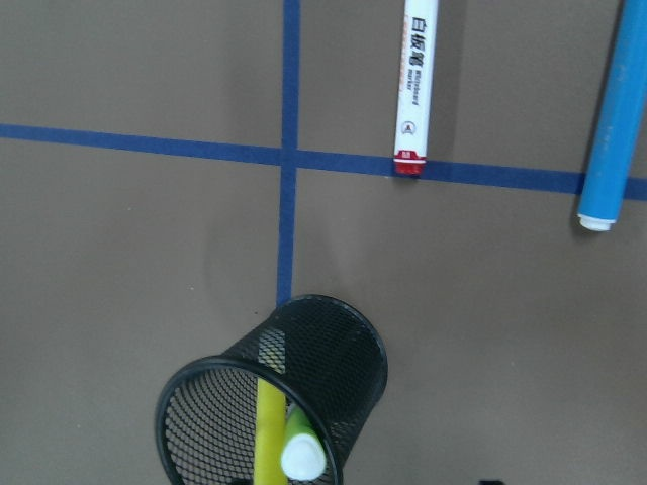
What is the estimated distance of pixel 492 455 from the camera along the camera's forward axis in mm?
259

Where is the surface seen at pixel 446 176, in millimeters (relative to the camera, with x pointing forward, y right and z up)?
(237, 62, 33)

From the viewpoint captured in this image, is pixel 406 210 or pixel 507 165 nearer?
pixel 507 165

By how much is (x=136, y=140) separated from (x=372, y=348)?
0.651 ft

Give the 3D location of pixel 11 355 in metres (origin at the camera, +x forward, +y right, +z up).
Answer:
(0.396, -0.266, -0.098)

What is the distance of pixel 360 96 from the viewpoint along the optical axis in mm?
245

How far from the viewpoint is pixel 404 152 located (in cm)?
22.9

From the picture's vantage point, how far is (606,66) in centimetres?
20.4

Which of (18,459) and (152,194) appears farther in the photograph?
(18,459)

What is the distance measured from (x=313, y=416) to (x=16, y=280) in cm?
30.8

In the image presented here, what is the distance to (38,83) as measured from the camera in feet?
1.060

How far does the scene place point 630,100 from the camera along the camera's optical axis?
0.634 ft

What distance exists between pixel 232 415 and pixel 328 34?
0.702ft

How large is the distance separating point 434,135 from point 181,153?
15.5 centimetres

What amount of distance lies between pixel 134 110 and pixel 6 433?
0.335m

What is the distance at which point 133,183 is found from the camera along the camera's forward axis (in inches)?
12.21

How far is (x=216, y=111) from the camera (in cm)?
27.7

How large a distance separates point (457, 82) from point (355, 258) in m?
0.106

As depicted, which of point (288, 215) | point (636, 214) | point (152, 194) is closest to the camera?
point (636, 214)

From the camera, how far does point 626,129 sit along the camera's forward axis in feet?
0.643

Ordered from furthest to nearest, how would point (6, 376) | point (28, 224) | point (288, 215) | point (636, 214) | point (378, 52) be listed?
point (6, 376), point (28, 224), point (288, 215), point (378, 52), point (636, 214)

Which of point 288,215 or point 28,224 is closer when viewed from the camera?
point 288,215

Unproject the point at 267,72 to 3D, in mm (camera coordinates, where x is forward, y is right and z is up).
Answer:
(260, -31, 94)
